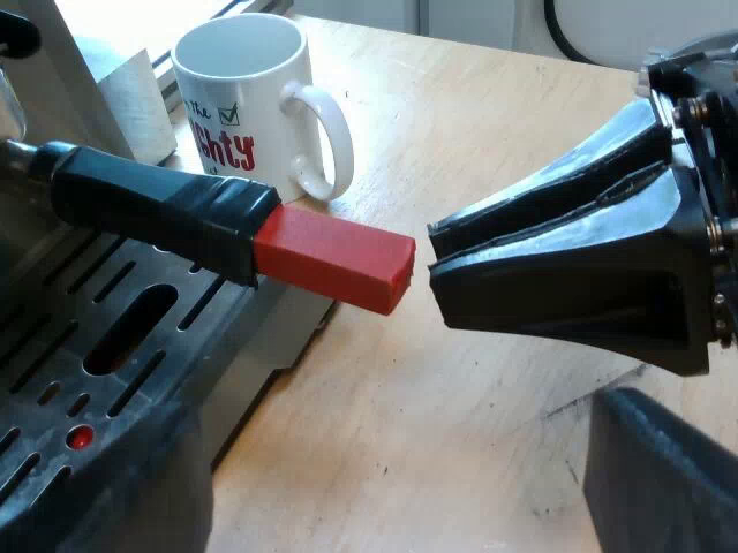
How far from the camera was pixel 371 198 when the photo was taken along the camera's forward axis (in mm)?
461

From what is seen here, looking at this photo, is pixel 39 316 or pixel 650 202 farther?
pixel 39 316

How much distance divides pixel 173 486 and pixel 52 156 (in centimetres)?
16.6

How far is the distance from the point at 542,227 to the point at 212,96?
0.270 meters

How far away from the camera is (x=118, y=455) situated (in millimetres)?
95

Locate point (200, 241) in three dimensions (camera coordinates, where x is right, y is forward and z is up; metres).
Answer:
(-0.055, 0.216, 0.016)

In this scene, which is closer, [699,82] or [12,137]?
[699,82]

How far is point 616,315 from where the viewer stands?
0.182 metres

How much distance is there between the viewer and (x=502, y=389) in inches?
13.86

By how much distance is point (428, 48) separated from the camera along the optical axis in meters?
0.595

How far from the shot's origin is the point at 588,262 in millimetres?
173

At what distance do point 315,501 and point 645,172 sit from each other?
206 mm

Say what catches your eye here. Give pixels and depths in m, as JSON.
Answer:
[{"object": "white mug", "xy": [247, 104], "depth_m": 0.402}, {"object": "wooden table", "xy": [461, 438], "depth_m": 0.334}, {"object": "drip tray", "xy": [104, 346], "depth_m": 0.314}]

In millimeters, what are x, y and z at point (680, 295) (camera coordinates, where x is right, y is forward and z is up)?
(73, 170, 0)

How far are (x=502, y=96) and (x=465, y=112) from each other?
0.036 m

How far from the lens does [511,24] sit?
1.222 meters

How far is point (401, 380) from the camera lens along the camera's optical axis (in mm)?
358

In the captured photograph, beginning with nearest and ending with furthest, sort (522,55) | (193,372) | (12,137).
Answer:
(12,137) → (193,372) → (522,55)
